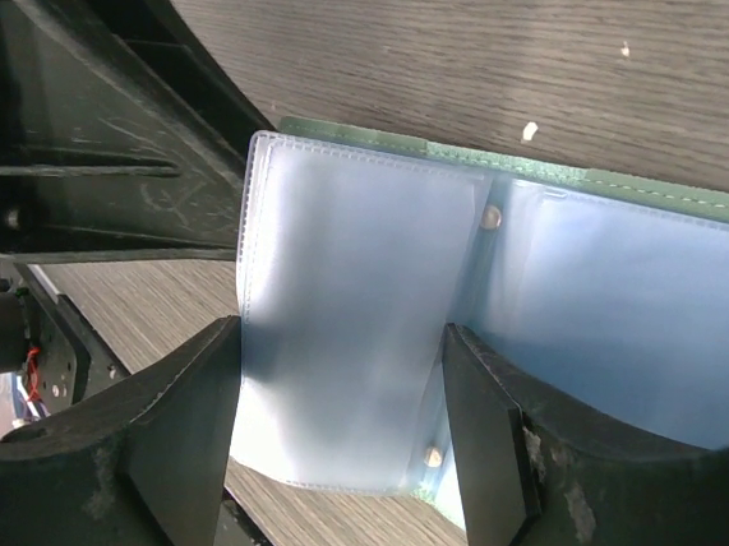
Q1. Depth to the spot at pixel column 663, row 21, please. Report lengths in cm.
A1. 12.7 cm

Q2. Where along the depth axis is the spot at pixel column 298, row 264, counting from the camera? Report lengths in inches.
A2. 5.3 in

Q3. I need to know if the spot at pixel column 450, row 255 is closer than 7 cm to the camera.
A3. no

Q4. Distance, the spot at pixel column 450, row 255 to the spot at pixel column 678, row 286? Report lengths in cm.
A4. 5.0 cm

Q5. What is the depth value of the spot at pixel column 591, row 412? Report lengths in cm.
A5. 8.7 cm

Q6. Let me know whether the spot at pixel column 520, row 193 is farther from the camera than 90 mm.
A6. yes

